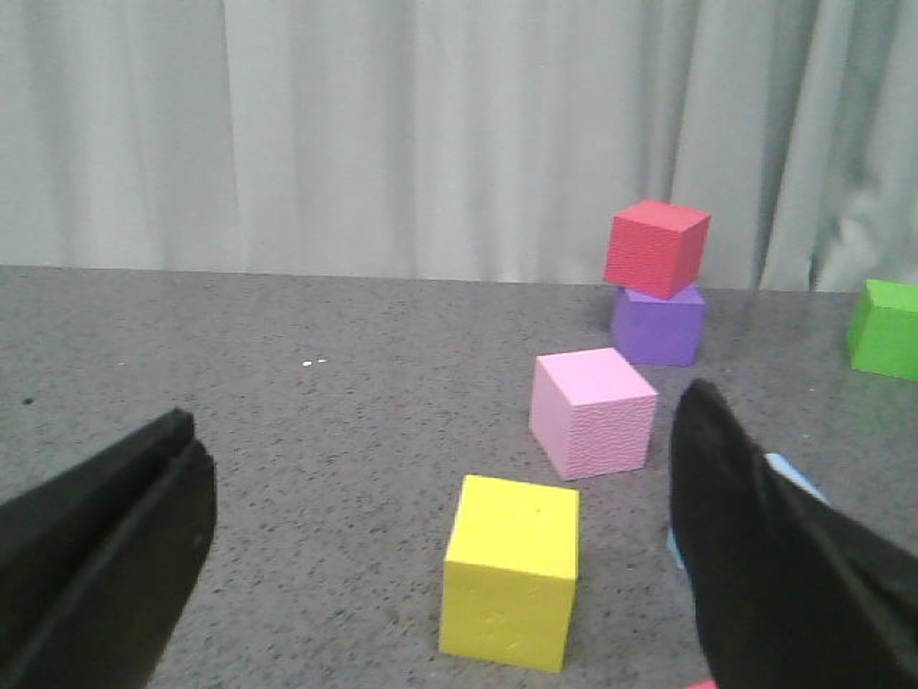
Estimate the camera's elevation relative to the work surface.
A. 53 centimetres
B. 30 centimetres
B
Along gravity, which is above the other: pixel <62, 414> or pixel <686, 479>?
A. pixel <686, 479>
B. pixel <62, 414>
A
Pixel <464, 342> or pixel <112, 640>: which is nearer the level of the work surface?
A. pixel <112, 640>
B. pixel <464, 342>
B
